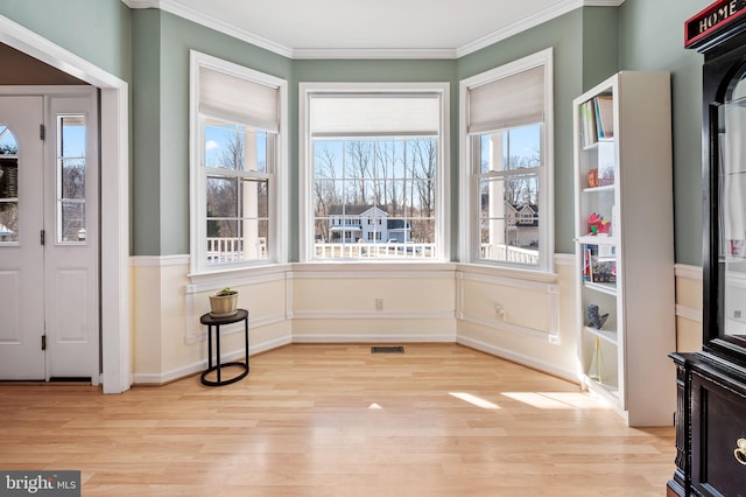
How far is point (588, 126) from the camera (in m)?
2.676
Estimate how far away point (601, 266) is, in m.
2.658
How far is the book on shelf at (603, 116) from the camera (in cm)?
254.1
